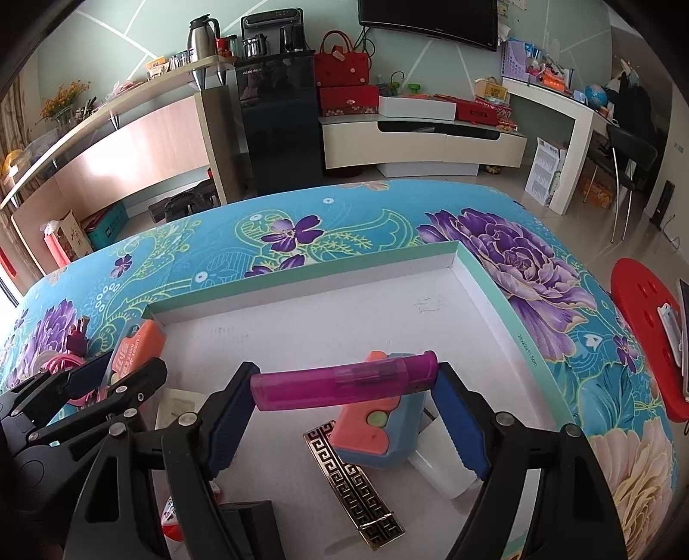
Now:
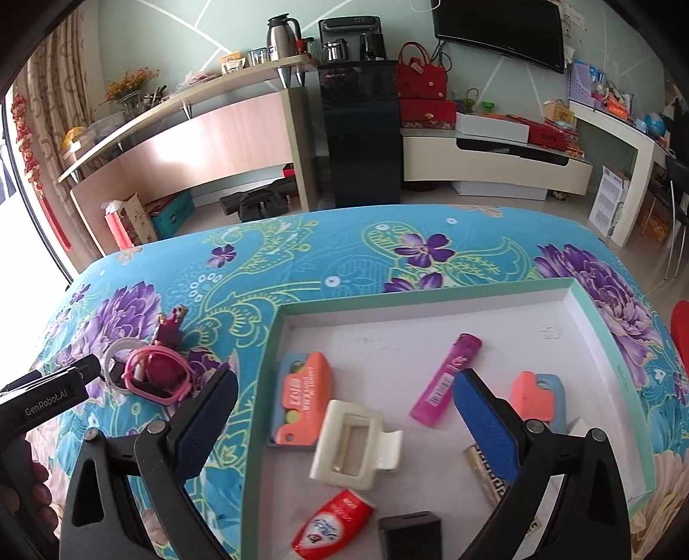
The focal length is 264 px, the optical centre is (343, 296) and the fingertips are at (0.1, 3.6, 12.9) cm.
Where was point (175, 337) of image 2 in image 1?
[81, 346]
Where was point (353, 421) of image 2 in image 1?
[181, 407]
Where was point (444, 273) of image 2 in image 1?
[307, 254]
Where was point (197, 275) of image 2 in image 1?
[102, 287]
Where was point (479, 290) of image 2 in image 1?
[335, 265]
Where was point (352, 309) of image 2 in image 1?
[208, 300]
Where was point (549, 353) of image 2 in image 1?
[425, 327]
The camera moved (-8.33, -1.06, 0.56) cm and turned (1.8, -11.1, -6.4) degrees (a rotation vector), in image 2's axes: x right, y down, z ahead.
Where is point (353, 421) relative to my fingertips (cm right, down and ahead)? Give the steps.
Match in image 1: (181, 407)
Lens distortion: too large to triangulate
Depth by eye ≈ 14.3 cm
Right of the camera ≈ 0.6 cm
Down from the camera ≈ 7.4 cm
Offset = (right, down, depth) - fingertips = (0.6, 7.4, 14.3) - (0.1, 3.6, 12.9) = (0.5, 3.8, 1.4) cm
Would closing now pinch that exact spot? no
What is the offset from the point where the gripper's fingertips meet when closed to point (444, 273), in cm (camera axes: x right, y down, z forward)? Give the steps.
Match in image 1: (307, 254)
Lens distortion: too large to triangulate
Depth by eye ≈ 25.4 cm
Right of the camera ≈ 10.3 cm
Down from the camera ≈ -2.3 cm
Offset = (right, down, depth) - fingertips = (10.3, -2.3, 25.4) - (0.1, 3.6, 12.9) = (10.2, -5.9, 12.5) cm
Would closing now pinch that exact spot? no
